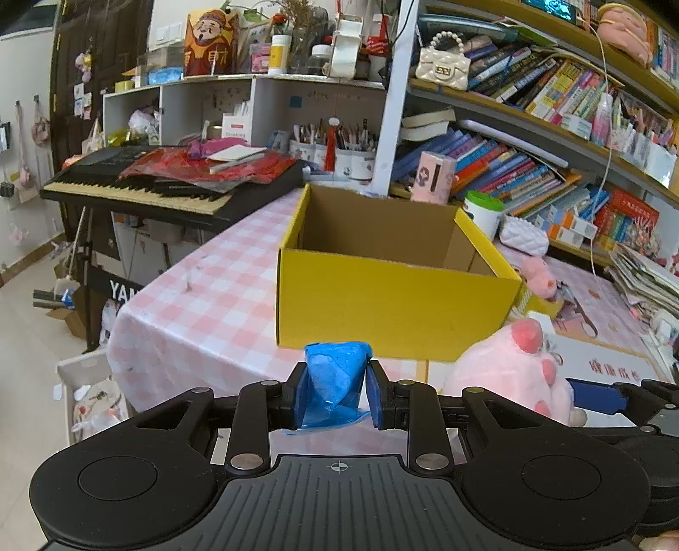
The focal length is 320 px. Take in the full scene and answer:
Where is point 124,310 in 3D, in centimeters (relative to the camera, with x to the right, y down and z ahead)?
(-27.4, 2.3, 33.1)

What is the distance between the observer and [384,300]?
0.973 ft

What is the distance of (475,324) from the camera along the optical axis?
30.9 centimetres

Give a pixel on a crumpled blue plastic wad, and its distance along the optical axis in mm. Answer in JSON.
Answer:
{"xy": [335, 381], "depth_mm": 135}

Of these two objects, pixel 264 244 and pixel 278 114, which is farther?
pixel 278 114

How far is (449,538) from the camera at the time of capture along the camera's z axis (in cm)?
3.8

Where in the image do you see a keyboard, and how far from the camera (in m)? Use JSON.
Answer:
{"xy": [140, 186], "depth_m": 0.657}

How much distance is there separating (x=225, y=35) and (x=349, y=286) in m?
0.921

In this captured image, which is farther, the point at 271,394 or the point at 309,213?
the point at 309,213

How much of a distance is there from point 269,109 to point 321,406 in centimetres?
98.0

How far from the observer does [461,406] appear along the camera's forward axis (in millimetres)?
89

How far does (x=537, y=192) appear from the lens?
0.705 meters

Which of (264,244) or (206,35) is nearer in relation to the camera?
(264,244)

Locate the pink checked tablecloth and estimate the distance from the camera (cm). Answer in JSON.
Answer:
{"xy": [203, 309], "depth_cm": 35.9}

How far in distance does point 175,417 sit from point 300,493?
51 millimetres

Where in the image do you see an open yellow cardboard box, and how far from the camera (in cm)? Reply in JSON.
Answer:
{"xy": [391, 301], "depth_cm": 29.7}

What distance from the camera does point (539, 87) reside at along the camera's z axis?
56.0cm

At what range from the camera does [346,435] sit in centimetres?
30.1

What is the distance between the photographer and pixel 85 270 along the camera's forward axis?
0.984 m

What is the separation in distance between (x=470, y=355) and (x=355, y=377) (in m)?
0.082

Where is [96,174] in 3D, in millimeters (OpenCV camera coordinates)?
(-765, -368, 719)
